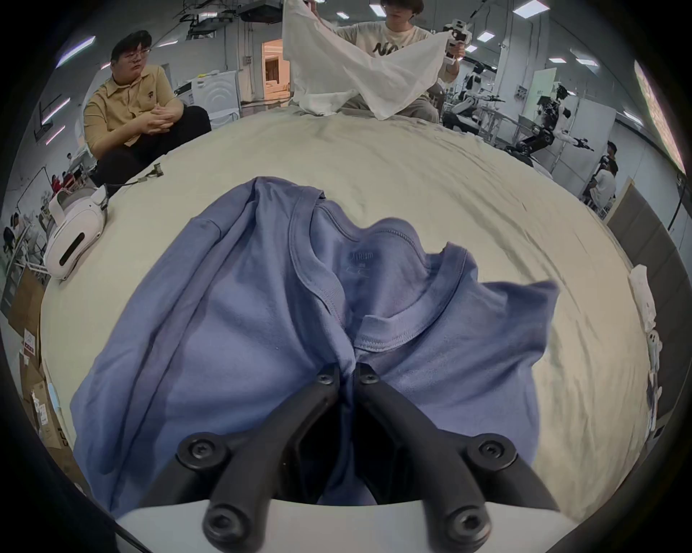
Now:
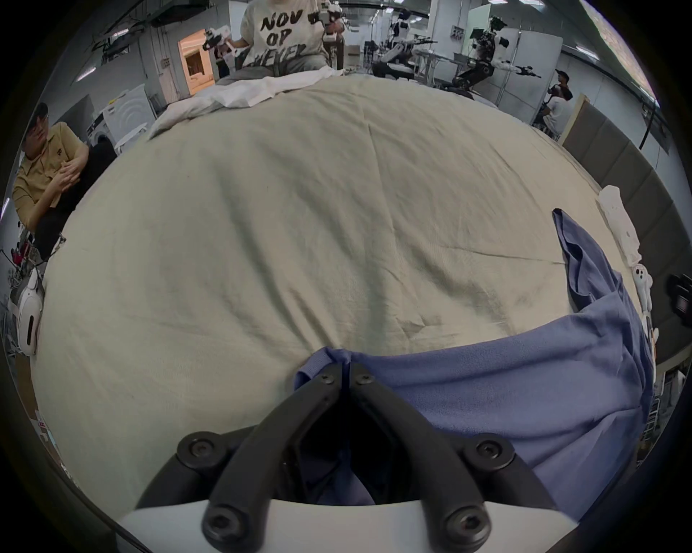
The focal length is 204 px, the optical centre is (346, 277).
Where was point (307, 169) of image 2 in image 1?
[518, 230]
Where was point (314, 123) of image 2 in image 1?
[493, 189]
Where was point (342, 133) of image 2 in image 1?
[515, 206]
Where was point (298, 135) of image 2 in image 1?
[493, 197]
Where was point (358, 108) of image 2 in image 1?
[504, 182]
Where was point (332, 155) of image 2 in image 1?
[522, 224]
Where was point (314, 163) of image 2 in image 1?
[519, 227]
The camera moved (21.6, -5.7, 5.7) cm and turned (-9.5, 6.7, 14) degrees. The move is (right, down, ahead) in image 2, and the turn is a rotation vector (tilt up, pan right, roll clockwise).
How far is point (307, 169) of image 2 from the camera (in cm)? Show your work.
Same point in image 1: (518, 230)
Lens distortion: too large to triangulate
Depth ≈ 15.9 cm
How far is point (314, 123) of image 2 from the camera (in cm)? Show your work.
Same point in image 1: (493, 189)
Lens distortion: too large to triangulate
Depth ≈ 21.2 cm
